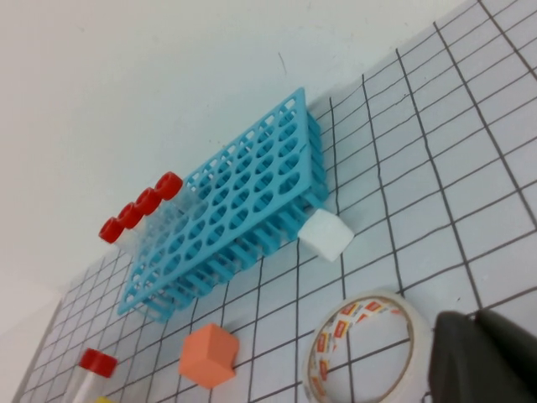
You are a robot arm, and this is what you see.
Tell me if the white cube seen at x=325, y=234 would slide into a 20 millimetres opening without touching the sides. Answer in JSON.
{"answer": false}

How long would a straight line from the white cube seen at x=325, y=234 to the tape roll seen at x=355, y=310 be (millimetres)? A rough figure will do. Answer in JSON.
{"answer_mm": 75}

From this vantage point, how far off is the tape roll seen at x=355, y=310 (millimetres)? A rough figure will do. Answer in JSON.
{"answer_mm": 344}

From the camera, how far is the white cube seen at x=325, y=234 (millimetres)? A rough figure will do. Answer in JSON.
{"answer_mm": 399}

